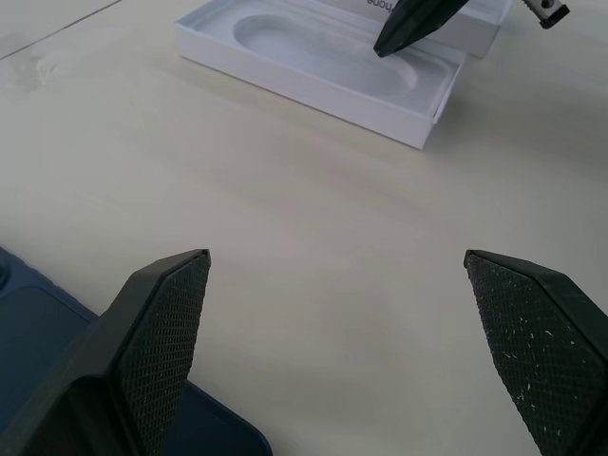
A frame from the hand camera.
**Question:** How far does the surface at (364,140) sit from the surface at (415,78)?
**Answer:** 79 millimetres

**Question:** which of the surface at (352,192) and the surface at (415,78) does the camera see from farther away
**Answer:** the surface at (415,78)

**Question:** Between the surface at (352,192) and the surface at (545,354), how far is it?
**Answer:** 137 millimetres

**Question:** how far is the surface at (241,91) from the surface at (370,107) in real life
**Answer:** 84 millimetres

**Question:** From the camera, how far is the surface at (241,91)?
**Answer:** 240 millimetres

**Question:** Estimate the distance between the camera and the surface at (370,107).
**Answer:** 215 millimetres

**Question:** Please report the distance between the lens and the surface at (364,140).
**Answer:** 224 millimetres

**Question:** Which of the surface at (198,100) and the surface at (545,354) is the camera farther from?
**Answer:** the surface at (198,100)

